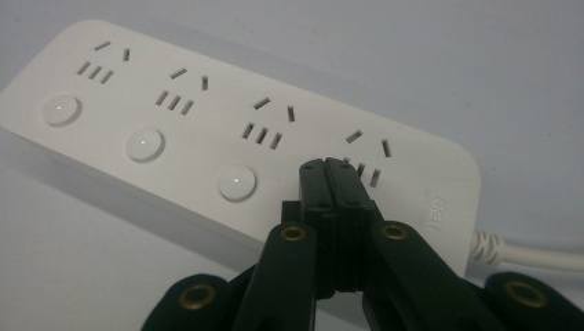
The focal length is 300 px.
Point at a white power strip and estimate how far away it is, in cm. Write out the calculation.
Pixel: (201, 134)
Endpoints: (18, 77), (471, 235)
Apparent size = sqrt((471 - 18)^2 + (235 - 77)^2) = 480 px
Physical size: about 20.8 cm
Depth = focal length * physical size / apparent size = 300 * 20.8 / 480 = 13.0 cm
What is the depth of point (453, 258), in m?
0.106
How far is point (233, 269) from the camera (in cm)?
13.5
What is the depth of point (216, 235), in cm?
14.1
